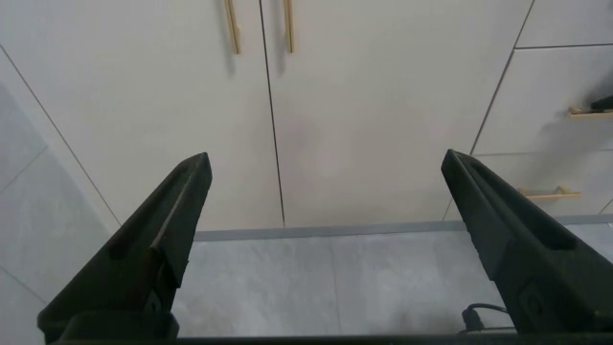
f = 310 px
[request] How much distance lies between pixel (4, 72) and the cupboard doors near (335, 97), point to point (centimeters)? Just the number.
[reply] 52.7
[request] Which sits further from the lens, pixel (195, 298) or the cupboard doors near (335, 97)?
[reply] pixel (195, 298)
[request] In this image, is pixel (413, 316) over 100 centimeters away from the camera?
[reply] nope
